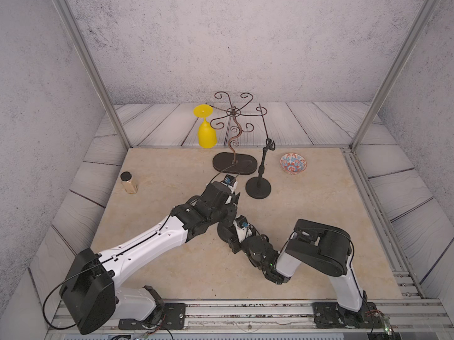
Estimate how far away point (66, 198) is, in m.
0.791
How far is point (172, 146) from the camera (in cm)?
127.2
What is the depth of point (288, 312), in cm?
75.8
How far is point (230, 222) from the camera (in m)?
0.723
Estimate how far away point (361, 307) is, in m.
0.629
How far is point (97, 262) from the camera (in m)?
0.436
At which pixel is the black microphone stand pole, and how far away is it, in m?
(270, 144), 0.911 m
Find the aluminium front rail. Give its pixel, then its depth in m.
(269, 316), 0.754 m
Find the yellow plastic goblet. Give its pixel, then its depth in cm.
(207, 136), 98.1 cm
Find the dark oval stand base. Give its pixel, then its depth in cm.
(220, 156), 118.7 cm
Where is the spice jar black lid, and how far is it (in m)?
(125, 176), 0.997 m
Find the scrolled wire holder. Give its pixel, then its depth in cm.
(217, 122), 86.1 cm
